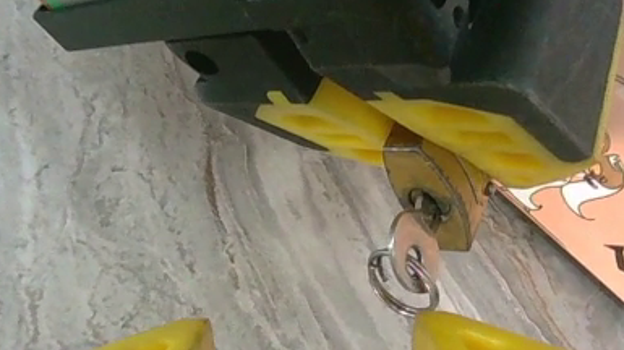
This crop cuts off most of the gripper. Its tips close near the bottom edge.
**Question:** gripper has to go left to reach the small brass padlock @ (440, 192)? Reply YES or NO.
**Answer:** NO

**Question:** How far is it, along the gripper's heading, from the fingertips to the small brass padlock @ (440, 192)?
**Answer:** 1.1 inches

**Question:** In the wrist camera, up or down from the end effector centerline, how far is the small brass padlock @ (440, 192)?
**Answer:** 0.4 inches up

